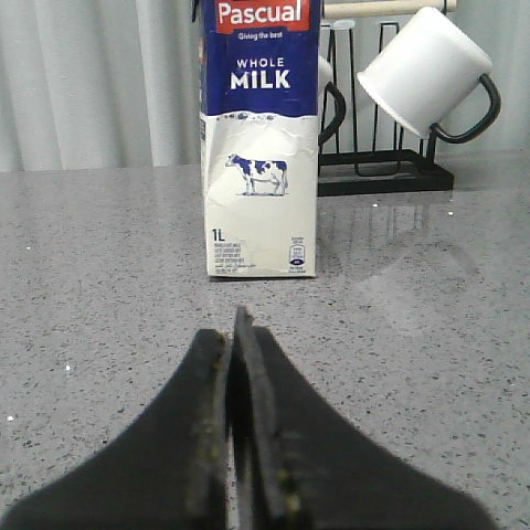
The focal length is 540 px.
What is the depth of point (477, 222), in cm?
46.5
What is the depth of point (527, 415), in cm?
23.8
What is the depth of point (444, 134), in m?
0.514
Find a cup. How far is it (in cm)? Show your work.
Position in the image: (428, 69)
Edge pixels: (391, 40), (484, 129)
Apparent span = √((484 - 391)² + (129 - 40)²) = 129 px
Real span ≈ 11.8 cm
Distance from the camera = focal length · real span / apparent span = 540 · 11.8 / 129 = 49.4 cm
